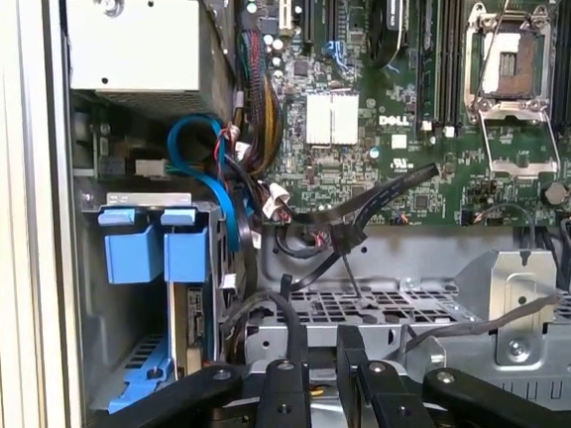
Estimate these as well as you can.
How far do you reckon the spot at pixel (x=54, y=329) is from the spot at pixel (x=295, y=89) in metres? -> 0.249
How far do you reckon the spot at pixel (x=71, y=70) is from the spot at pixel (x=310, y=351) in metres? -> 0.223
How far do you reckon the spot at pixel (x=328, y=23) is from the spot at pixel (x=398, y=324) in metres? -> 0.247
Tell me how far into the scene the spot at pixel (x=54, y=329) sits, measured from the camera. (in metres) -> 0.195
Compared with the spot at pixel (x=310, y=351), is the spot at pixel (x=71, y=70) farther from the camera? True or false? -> false
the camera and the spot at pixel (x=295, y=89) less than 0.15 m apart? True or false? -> false
